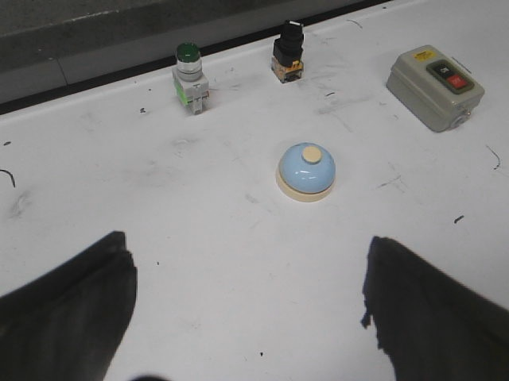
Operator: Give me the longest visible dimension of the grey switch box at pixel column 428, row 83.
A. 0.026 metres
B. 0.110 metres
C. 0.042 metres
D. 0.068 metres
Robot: B
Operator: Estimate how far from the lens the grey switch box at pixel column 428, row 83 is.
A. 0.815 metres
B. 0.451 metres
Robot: B
